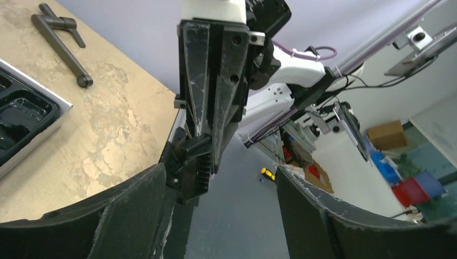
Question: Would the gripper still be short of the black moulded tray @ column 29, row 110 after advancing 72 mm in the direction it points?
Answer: Yes.

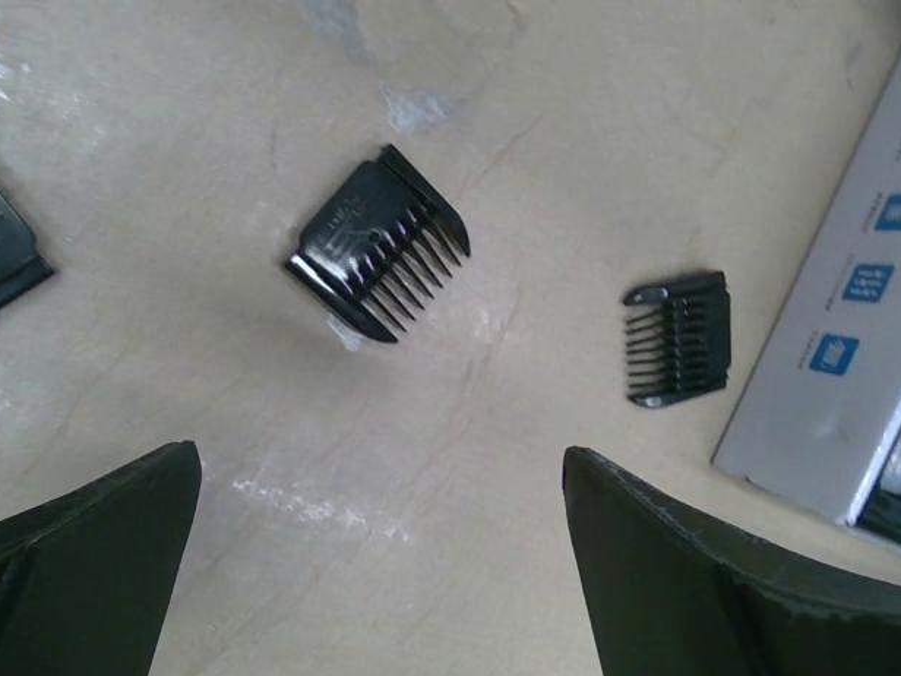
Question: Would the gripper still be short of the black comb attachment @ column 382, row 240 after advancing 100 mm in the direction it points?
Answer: No.

